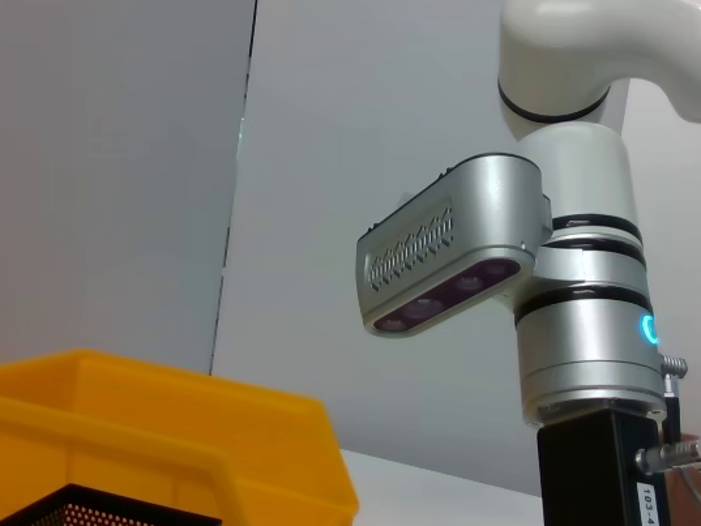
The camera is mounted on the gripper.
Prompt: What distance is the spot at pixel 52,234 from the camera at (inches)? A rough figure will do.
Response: 23 inches.

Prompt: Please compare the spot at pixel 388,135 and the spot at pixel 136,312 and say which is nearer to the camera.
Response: The spot at pixel 136,312.

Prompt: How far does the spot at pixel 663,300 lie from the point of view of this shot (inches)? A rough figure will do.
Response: 91 inches.

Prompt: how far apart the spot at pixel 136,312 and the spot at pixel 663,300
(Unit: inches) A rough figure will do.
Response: 75 inches.

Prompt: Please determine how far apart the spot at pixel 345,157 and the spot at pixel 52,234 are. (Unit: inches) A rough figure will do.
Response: 14 inches.

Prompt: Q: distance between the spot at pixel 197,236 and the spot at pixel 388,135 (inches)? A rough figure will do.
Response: 9 inches.

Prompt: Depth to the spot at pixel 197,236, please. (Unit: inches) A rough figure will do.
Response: 32 inches.

